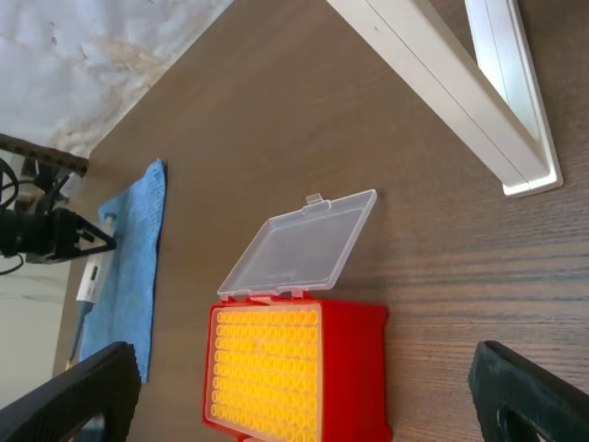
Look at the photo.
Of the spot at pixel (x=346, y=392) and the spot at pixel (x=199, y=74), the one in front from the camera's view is the spot at pixel (x=346, y=392).
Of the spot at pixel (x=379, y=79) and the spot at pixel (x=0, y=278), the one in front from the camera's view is the spot at pixel (x=379, y=79).
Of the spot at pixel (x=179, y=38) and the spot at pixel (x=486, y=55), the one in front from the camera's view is the spot at pixel (x=486, y=55).
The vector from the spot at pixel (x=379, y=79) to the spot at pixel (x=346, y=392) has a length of 22.2 centimeters.
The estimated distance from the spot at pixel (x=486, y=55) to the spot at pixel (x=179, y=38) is 50.9 centimeters.
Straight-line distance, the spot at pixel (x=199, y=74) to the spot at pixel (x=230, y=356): 42.7 centimeters.
